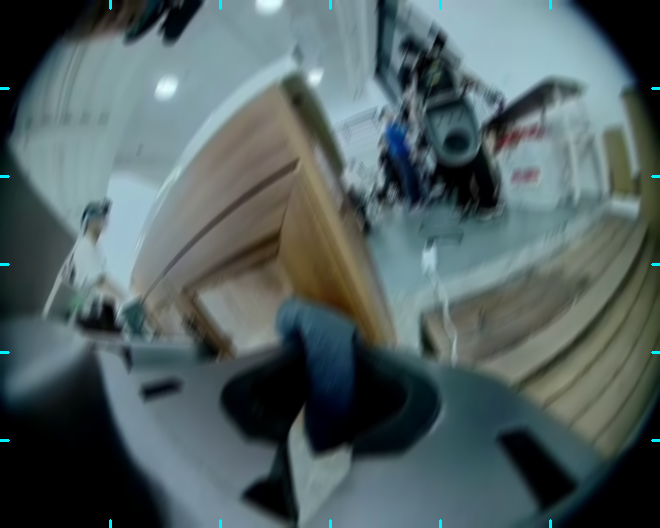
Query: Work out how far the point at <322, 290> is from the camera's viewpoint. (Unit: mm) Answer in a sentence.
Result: The distance from the camera to the point at <322, 290> comes out to 124mm.
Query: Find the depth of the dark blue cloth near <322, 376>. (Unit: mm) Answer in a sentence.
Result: Seen from the camera, the dark blue cloth near <322, 376> lies at a depth of 75mm.
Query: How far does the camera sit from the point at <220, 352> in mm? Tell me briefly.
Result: From the lens, the point at <220, 352> is about 207mm away.
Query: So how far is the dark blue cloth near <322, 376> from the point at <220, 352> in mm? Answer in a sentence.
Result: In the real scene, the dark blue cloth near <322, 376> and the point at <220, 352> are separated by 240mm, point to point.
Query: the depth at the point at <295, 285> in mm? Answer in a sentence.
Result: Seen from the camera, the point at <295, 285> lies at a depth of 132mm.
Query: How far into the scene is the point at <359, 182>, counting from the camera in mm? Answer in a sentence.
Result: The distance between the lens and the point at <359, 182> is 1478mm.
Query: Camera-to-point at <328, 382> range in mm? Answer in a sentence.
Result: In camera coordinates, the point at <328, 382> has a depth of 74mm.
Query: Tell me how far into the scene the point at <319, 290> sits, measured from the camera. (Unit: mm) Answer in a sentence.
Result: In this image, the depth of the point at <319, 290> is roughly 125mm.
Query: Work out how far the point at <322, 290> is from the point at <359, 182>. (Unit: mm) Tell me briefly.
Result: Straight-line distance, the point at <322, 290> to the point at <359, 182>: 1629mm.
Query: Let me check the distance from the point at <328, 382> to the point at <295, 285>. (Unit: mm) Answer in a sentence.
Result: The Euclidean distance from the point at <328, 382> to the point at <295, 285> measures 80mm.
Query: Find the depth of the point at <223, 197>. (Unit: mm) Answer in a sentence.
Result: In camera coordinates, the point at <223, 197> has a depth of 114mm.
